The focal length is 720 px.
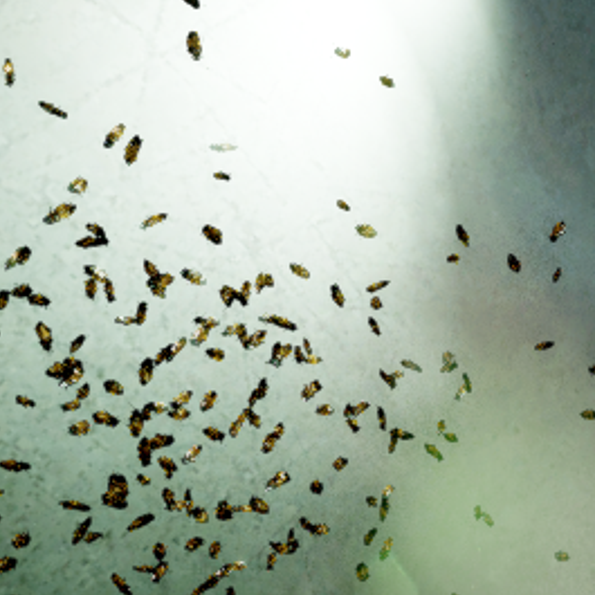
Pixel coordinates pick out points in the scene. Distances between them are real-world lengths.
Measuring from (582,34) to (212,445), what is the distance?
36.6 inches

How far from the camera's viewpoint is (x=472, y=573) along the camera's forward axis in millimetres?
1198

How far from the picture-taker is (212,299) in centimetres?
107

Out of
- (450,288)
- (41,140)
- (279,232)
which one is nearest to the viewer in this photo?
(41,140)

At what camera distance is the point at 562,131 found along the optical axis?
1.20 m

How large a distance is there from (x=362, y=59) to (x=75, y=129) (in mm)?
430

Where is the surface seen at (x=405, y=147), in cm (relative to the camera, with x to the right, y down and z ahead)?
(18, -24, 113)

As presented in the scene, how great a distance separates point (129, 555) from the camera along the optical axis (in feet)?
3.47

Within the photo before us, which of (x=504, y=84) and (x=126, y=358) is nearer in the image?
(x=126, y=358)

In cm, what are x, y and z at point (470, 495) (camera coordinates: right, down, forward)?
(30, 34, 119)

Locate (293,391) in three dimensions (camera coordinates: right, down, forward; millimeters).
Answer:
(0, 144, 1105)

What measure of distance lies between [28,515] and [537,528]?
2.68ft

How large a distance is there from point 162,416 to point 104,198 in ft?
1.03

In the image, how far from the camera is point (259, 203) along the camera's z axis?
108 centimetres

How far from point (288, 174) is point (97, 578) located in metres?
0.63

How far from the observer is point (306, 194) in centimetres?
110

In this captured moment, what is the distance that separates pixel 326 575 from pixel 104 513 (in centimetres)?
35

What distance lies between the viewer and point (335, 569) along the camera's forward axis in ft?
3.72

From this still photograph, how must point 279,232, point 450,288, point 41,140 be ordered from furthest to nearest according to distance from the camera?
point 450,288 → point 279,232 → point 41,140

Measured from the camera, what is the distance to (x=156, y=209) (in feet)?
3.43

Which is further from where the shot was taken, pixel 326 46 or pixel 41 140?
pixel 326 46

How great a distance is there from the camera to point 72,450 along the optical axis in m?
1.03
